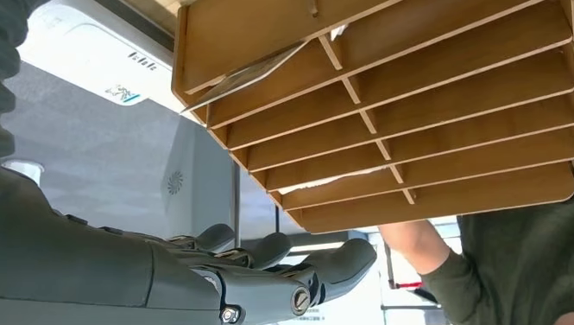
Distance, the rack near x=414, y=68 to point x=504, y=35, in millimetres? Approximately 43 mm.
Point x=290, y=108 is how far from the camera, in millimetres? Roughly 261 mm.
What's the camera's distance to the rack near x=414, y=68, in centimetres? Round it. About 21 cm.
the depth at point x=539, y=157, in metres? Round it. It's roughly 0.24 m from the lens.
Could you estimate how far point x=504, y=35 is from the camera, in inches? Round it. Approximately 8 in.
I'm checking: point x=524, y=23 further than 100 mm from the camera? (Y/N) Y
